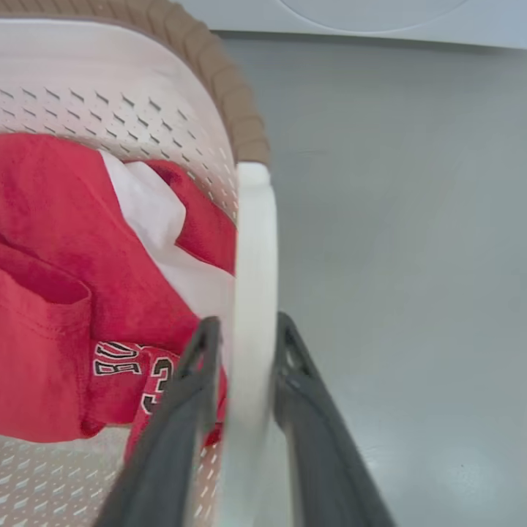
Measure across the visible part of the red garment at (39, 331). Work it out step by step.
Real size ≈ 14.5 cm
Edges: (27, 439), (63, 140)
Apparent size = sqrt((63 - 27)^2 + (439 - 140)^2) = 301 px
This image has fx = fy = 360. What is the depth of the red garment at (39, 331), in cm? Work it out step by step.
Distance = focal length * real size / apparent size = 360 * 14.5 / 301 = 17.3 cm
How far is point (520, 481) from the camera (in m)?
0.23
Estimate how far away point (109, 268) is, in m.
0.17
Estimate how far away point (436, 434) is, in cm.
24.5
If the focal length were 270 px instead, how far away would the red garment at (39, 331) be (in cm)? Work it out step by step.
Distance = focal length * real size / apparent size = 270 * 14.5 / 301 = 13.0 cm
